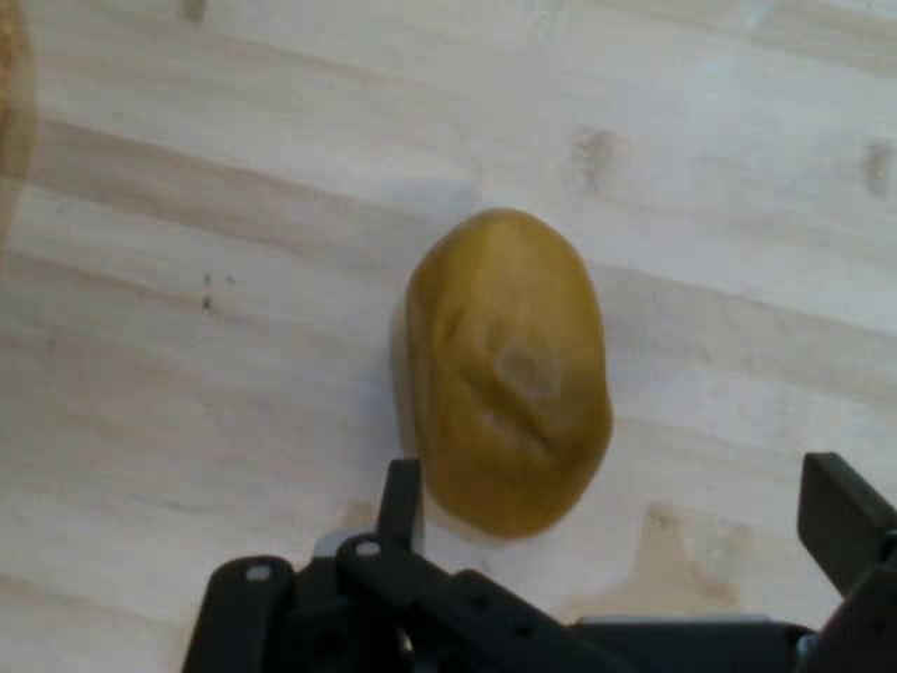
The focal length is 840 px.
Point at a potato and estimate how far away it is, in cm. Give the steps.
Location: (502, 318)
Edge pixels: (489, 211), (525, 534)
Span in the image = √((525 - 489)² + (534 - 211)²) = 325 px
True span ≈ 8.9 cm
Distance from the camera = focal length · true span / span in the image = 840 · 8.9 / 325 = 23.0 cm
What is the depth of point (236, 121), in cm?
29.9
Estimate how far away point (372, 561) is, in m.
0.13
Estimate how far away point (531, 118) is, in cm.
30.2
